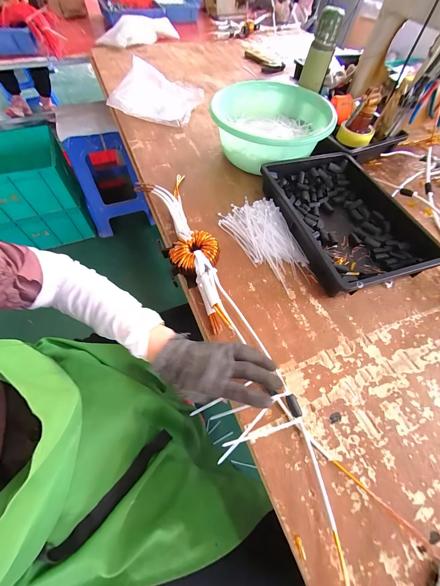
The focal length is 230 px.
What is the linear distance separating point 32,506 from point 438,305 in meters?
0.674

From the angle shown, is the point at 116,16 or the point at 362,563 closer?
the point at 362,563

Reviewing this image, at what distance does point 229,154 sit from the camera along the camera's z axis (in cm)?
60.3

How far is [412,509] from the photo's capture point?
0.952 ft

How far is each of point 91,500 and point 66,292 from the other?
30.2 cm

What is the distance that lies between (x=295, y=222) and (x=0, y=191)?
131.8 cm

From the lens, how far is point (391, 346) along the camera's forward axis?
400 millimetres

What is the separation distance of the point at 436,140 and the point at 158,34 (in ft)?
4.168

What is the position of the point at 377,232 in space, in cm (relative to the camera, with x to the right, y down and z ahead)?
(36.0, -14.0, 52.5)

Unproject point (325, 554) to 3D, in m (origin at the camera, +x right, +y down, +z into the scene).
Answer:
(0.122, 0.303, 0.265)

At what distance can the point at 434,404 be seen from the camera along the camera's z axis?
35.5cm

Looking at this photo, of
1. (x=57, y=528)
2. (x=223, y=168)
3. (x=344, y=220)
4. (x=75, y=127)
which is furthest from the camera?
(x=75, y=127)

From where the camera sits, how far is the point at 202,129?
74.3 centimetres

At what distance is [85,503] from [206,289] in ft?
1.161

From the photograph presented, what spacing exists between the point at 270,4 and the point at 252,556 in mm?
2151

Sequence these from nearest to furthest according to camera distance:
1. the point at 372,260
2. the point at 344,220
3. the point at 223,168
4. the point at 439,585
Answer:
the point at 439,585
the point at 372,260
the point at 344,220
the point at 223,168

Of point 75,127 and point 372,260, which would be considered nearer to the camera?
point 372,260

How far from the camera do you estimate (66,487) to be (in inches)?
11.33

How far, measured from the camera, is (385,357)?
15.35 inches

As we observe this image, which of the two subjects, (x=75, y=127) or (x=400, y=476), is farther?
(x=75, y=127)

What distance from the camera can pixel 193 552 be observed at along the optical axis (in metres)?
0.350

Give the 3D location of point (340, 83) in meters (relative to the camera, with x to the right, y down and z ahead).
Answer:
(0.418, -0.728, 0.795)

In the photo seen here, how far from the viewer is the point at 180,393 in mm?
310
